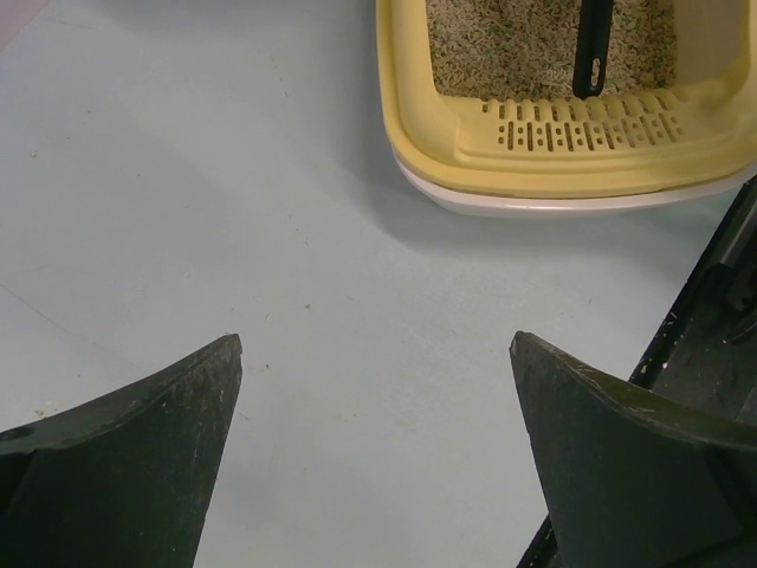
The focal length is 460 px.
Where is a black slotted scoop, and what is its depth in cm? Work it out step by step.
Location: (595, 24)
Edges: (577, 47), (606, 50)
Size in the image = √((606 - 577)² + (50 - 47)²) = 29 px
True size ≈ 2.0 cm
Distance = focal length × true size / size in the image = 460 × 2.0 / 29 = 31.7 cm
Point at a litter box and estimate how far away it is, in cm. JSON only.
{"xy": [660, 147], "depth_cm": 29.7}
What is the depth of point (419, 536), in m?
0.339
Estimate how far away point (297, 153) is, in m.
0.425
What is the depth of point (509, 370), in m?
0.362
